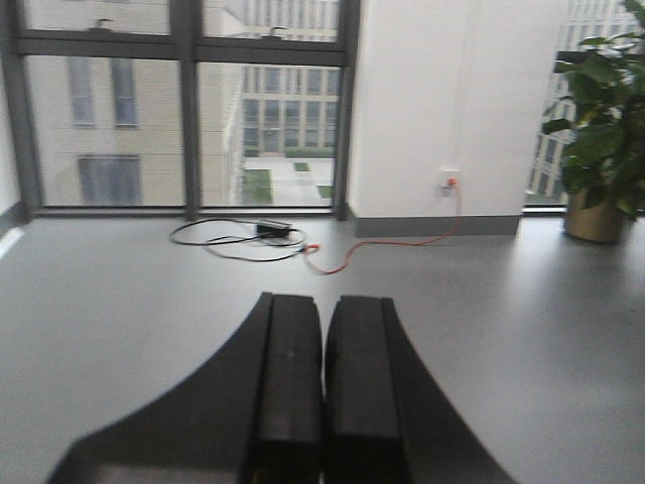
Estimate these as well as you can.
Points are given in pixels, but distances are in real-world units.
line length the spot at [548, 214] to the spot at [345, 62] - 1.5 metres
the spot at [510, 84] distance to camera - 2.5 metres
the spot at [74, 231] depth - 2.5 metres
